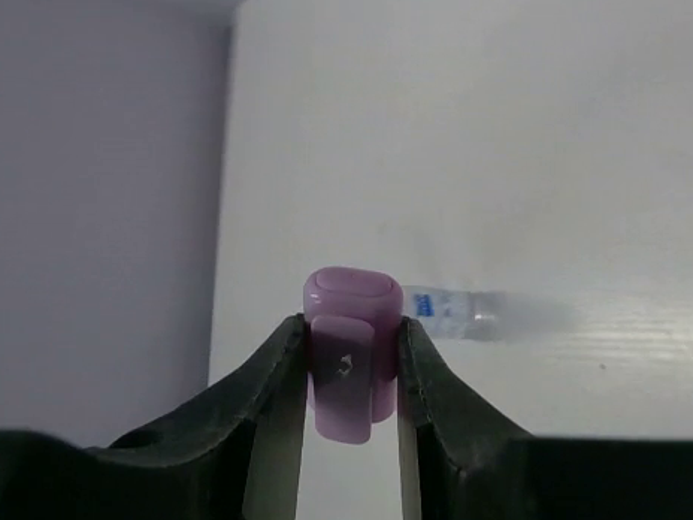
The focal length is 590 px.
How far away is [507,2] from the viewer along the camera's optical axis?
40.8cm

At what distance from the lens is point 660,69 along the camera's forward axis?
31.2 centimetres

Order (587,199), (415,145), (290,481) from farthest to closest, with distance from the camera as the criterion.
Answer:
(415,145)
(587,199)
(290,481)

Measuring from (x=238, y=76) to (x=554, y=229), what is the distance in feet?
1.718

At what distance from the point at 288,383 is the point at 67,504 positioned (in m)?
0.070

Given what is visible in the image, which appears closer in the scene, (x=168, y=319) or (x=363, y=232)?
(x=363, y=232)

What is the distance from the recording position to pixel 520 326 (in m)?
0.364

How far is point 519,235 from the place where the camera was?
0.374 meters

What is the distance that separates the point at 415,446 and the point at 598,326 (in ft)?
0.920

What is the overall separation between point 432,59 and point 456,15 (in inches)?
1.45

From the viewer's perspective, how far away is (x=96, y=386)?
0.673 metres

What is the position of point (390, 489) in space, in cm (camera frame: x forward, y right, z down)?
(43.6, 3.3, 17.1)

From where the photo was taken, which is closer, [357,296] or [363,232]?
[357,296]

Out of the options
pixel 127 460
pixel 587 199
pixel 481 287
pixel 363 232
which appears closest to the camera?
pixel 127 460

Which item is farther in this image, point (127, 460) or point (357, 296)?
point (357, 296)

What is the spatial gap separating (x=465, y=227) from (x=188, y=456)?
1.194ft

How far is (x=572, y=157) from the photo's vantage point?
34.9cm

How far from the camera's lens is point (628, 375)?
1.000ft

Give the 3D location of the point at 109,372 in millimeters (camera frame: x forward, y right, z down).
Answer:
(682, -270, 129)

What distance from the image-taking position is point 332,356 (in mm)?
142

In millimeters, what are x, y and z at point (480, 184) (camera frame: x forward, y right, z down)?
(406, 94, -53)

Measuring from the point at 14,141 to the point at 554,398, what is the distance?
23.82 inches

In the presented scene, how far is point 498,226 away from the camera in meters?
0.389
